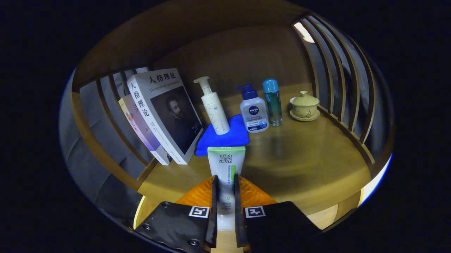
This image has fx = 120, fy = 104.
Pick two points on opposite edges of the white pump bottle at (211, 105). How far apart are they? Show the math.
Real span ≈ 4.3 cm
Opposite edges: (204, 108), (220, 102)
Apparent span = √((220 - 204)² + (108 - 102)²) = 17 px
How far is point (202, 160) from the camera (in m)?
0.26
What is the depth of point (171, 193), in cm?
18.8
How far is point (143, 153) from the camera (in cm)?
26.6
